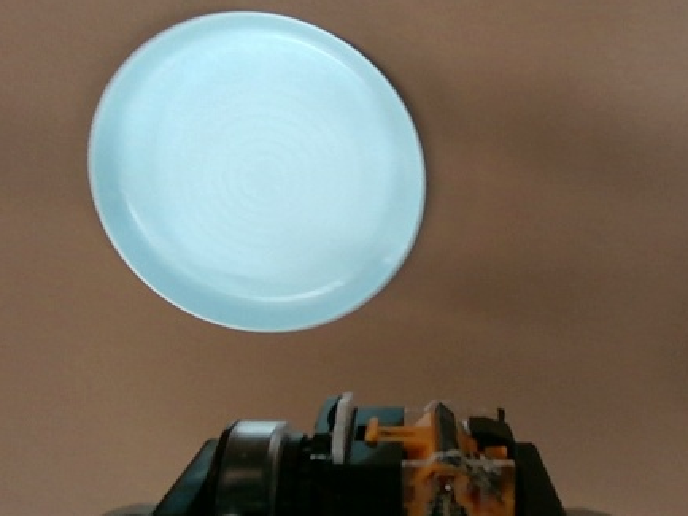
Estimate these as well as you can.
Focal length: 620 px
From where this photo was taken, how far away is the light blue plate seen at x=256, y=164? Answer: 35.8 cm.
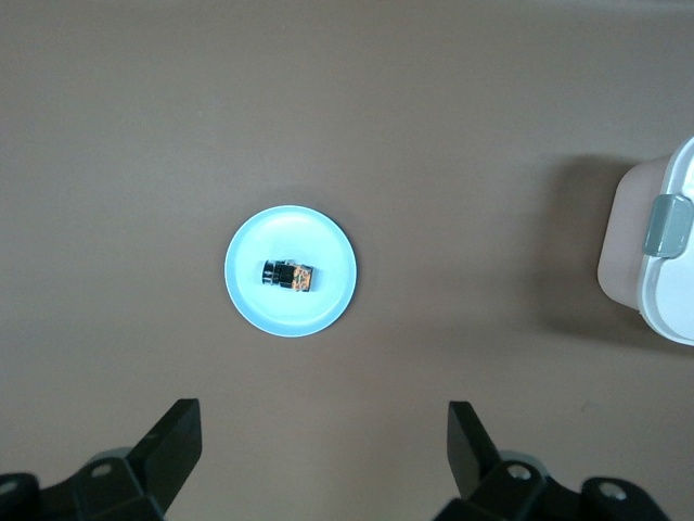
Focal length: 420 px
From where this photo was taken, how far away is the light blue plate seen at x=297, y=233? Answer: 59.9 cm.
